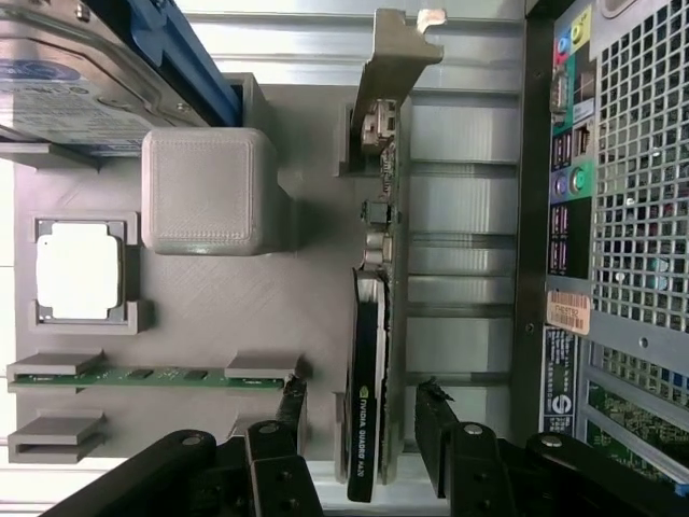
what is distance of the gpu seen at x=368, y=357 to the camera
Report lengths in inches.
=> About 6.3 inches.
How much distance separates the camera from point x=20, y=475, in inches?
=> About 9.7 inches.
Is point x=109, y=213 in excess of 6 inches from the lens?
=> Yes.
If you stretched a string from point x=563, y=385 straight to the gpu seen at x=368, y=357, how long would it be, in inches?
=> About 5.2 inches.
